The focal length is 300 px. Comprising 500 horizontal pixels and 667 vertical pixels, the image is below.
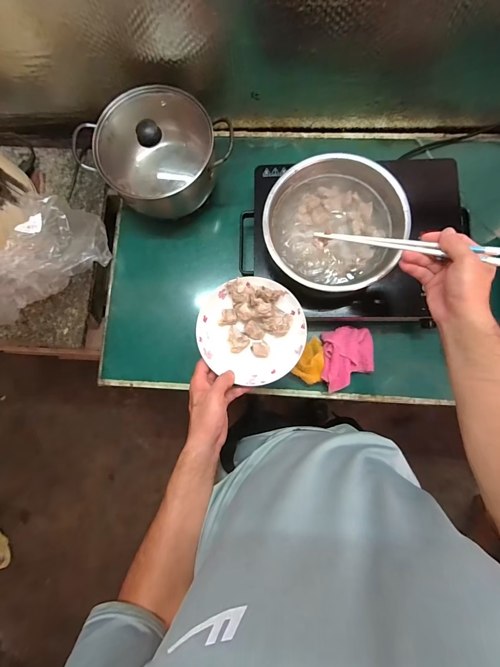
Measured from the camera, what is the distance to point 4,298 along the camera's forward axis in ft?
2.16

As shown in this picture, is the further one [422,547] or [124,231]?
[124,231]

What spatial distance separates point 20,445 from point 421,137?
2.06 meters

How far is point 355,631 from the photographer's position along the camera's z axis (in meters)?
0.18

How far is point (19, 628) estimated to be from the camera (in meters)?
1.48

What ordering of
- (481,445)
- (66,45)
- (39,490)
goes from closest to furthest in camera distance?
(481,445), (66,45), (39,490)

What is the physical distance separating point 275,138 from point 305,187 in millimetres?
218

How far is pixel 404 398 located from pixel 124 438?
1387mm

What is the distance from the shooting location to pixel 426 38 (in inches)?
19.76

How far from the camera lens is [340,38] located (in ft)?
1.65

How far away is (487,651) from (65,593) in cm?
199.8

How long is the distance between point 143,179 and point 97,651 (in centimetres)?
78.4

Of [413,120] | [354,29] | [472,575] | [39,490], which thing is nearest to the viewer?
[472,575]

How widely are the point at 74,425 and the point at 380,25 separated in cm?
181.6

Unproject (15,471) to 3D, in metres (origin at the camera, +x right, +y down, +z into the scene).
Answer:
(-1.178, 0.694, 1.510)

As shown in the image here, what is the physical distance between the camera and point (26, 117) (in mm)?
710

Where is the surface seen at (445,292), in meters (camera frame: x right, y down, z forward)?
(0.250, -0.052, 0.385)

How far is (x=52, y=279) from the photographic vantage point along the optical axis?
66.6 cm

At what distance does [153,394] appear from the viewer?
136.8 centimetres

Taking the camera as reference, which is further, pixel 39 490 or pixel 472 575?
pixel 39 490

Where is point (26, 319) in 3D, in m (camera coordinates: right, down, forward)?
(-0.523, -0.032, 0.703)

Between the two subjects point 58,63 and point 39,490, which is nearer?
point 58,63

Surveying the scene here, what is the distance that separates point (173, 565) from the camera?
370mm
